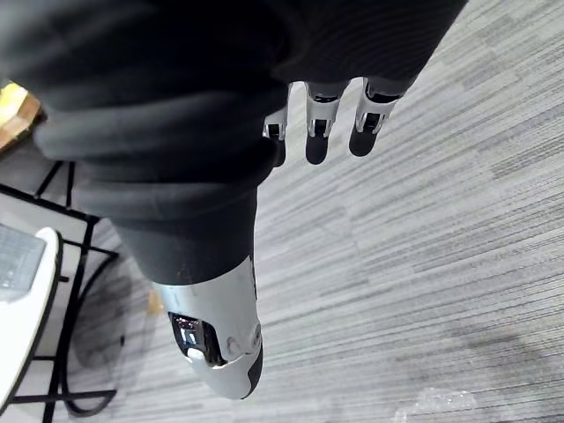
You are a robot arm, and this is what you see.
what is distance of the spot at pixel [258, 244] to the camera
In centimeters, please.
95.2

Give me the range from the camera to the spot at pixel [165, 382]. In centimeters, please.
95.5

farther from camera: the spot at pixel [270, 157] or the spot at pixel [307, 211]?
spot at pixel [307, 211]

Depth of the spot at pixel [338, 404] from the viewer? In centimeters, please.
60.5

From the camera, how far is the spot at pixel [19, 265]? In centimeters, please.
103.4

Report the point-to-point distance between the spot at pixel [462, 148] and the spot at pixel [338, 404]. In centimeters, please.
68.9

